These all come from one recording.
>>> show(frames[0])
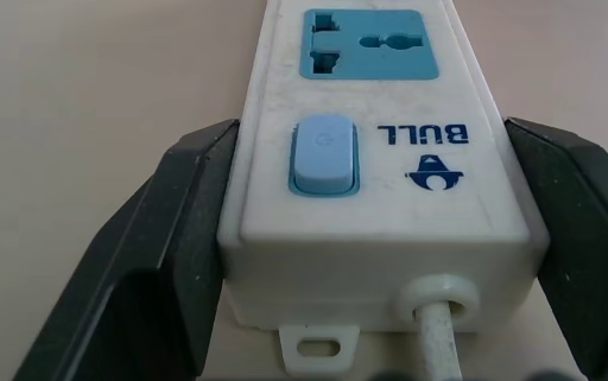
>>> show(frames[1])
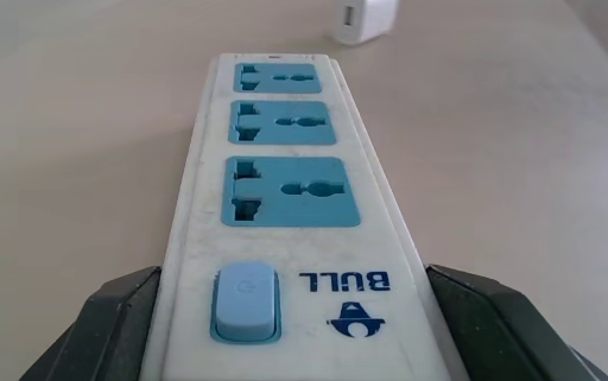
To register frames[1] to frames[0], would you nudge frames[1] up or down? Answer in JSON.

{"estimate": "up"}

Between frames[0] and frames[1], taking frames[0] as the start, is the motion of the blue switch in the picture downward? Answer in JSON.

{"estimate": "yes"}

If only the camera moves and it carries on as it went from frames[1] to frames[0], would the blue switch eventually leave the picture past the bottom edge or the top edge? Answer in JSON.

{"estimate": "the top edge"}

